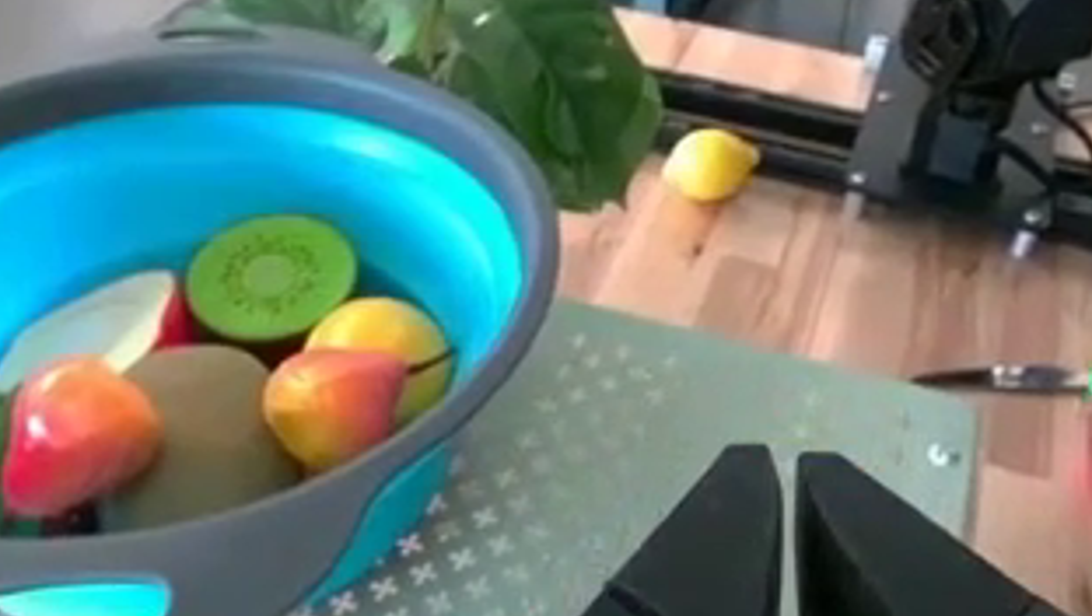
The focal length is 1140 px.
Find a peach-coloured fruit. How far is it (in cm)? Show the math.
Pixel: (82, 418)
Edge pixels: (80, 358), (80, 502)
Span in pixels = 502 - 358 = 144 px
True span ≈ 3.1 cm
Depth = focal length · true span / span in pixels = 1140 · 3.1 / 144 = 24.5 cm
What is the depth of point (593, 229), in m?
0.683
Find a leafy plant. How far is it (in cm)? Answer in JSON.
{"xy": [477, 12], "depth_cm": 42.4}
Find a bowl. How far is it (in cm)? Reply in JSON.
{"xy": [64, 183], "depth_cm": 34.1}
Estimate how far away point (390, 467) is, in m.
0.234
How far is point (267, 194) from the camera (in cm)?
36.2
